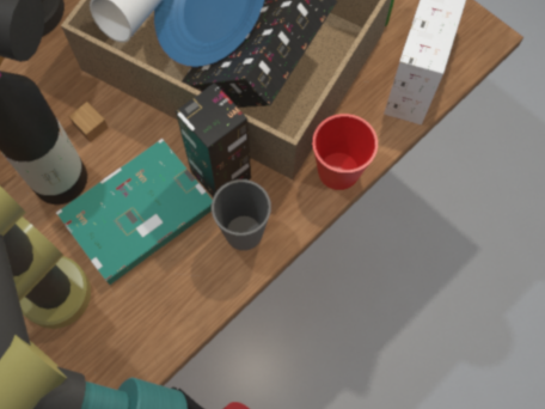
A string stretched from the box located at <430, 37> to the cup located at <130, 1> would measure 432 mm.
The camera sees point <46, 42> at a depth of 1182 mm.
Taking point <417, 68> as the reference, point <145, 26> is farther away by 193 mm.
Looking through the camera, the box located at <430, 37> is about 1008 mm away.
Measured point to point, point <46, 42> and point <330, 319> are 956 mm apart.
